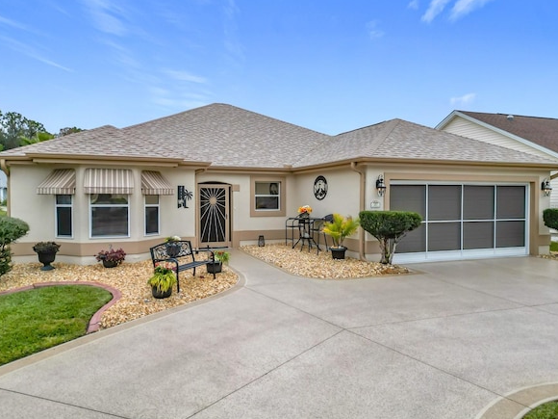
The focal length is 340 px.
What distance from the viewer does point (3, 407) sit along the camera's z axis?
3.66 metres

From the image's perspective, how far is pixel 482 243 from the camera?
12857 millimetres

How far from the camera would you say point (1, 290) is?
808 cm

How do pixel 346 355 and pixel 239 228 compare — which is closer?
pixel 346 355

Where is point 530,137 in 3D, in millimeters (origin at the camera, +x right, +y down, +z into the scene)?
(15127, -4345, 20408)

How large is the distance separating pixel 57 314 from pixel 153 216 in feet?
20.3

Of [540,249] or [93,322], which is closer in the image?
[93,322]

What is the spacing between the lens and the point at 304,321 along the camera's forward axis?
6.23m

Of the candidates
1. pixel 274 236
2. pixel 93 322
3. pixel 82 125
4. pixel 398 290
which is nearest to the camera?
pixel 93 322

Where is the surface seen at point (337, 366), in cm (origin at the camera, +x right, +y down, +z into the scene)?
(78, 209, 455)

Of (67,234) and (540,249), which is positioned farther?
(540,249)

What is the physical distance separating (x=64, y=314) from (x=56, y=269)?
479 cm

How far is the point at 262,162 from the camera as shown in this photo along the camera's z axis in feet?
51.4

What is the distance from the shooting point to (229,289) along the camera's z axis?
27.2ft

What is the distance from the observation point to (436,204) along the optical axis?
12196 mm

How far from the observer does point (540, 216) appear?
13.3m

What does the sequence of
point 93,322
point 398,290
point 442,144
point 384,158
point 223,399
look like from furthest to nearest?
point 442,144 → point 384,158 → point 398,290 → point 93,322 → point 223,399

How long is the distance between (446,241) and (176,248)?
30.9ft

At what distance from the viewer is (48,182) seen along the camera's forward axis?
35.5 ft

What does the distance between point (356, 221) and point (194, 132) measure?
10.4m

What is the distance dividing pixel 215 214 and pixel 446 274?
9397 mm

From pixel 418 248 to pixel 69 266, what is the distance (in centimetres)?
1166

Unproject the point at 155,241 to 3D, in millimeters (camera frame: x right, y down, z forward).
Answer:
(-4437, 1136, 12171)
